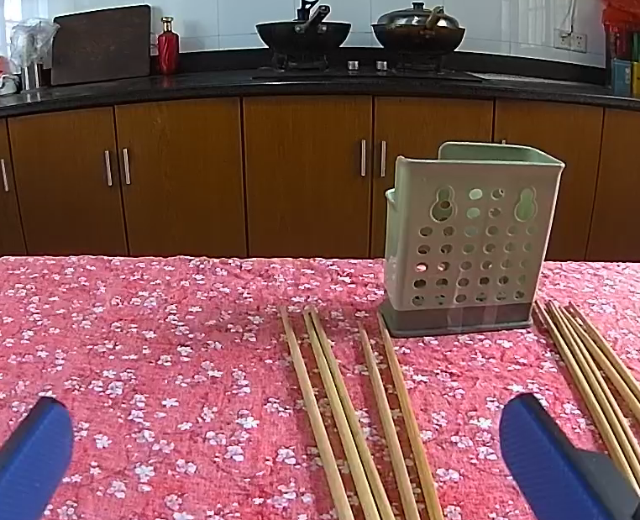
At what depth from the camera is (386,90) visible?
1428 mm

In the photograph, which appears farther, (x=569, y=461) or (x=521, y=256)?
(x=521, y=256)

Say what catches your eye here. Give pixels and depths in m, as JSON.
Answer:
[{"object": "red floral tablecloth", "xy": [123, 384], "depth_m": 0.338}, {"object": "table stand brown kitchen cabinets", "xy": [308, 174], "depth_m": 1.509}, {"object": "pale green perforated utensil holder", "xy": [468, 241], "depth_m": 0.381}]

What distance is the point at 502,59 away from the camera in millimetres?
1943

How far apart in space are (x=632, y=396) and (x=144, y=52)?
195.0 centimetres

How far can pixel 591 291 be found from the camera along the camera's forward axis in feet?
1.586

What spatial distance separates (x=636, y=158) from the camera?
5.061ft

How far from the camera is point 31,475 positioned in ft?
0.274

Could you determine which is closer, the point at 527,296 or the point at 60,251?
the point at 527,296

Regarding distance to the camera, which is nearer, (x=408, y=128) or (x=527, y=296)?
(x=527, y=296)

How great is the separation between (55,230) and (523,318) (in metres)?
1.509

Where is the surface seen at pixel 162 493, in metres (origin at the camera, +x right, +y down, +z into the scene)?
(-0.083, 0.126, 0.248)

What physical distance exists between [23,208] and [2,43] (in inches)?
35.76

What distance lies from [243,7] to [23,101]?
0.903m

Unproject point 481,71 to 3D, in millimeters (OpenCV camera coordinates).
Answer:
(674, -771, 1961)

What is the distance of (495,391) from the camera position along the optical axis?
0.338 meters

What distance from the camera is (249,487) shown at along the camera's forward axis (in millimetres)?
257

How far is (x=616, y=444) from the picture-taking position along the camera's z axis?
0.269 metres
